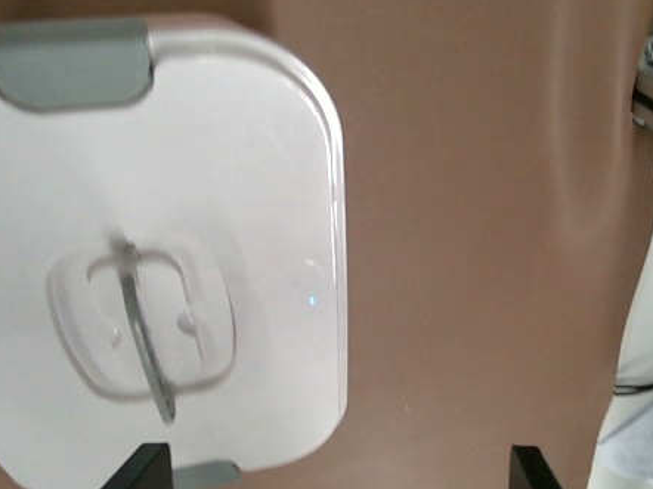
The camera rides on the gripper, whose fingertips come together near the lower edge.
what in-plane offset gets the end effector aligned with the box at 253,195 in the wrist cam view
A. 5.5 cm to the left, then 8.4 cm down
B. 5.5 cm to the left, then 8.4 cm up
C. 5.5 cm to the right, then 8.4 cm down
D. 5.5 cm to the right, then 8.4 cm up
B.
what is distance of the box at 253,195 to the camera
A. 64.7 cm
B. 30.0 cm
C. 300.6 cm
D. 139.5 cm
B.
